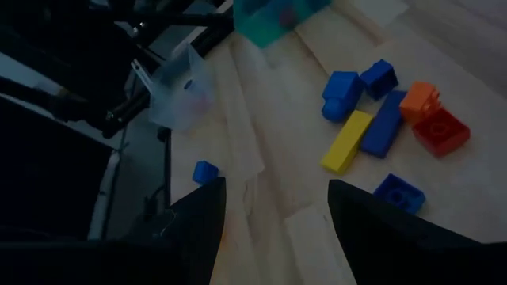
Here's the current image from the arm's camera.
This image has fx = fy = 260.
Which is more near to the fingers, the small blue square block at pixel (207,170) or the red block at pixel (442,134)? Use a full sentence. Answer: Of the red block at pixel (442,134) and the small blue square block at pixel (207,170), the fingertips are closer to the red block.
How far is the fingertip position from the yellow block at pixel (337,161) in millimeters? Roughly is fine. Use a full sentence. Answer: Distance from the claw tips to the yellow block at pixel (337,161) is estimated at 192 millimeters.
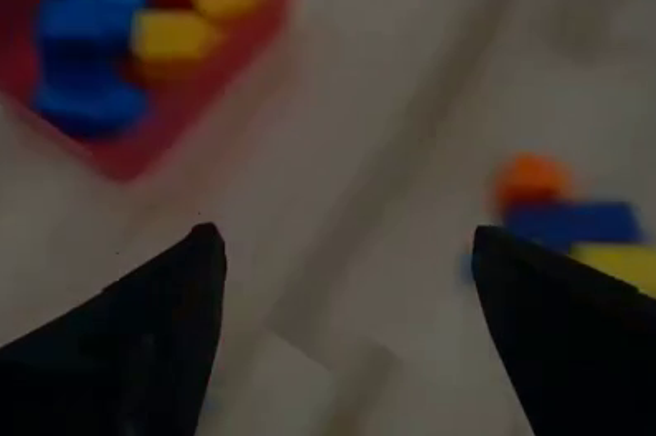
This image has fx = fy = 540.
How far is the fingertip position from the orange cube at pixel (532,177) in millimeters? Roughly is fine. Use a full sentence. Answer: Distance from the claw tips to the orange cube at pixel (532,177) is estimated at 220 millimeters.
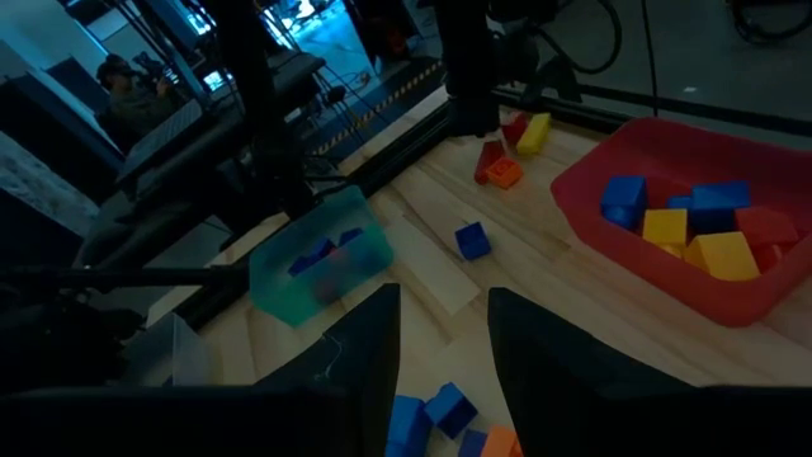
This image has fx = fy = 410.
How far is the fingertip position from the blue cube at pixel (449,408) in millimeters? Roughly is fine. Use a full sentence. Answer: Distance from the claw tips to the blue cube at pixel (449,408) is estimated at 247 millimeters.
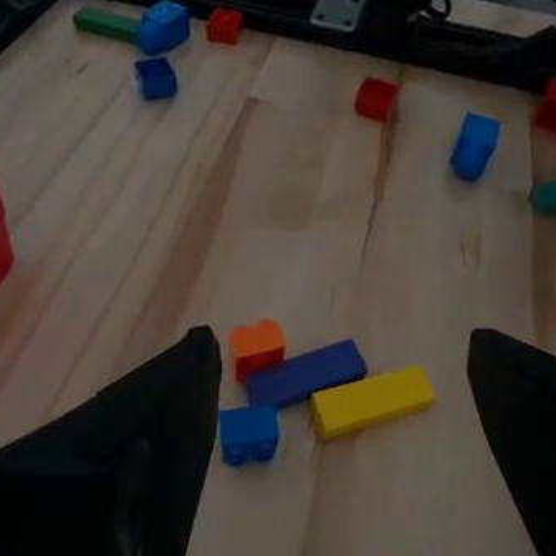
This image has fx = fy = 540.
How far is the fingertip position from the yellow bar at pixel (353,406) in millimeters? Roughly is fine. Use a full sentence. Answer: Distance from the claw tips to the yellow bar at pixel (353,406) is estimated at 226 millimeters.
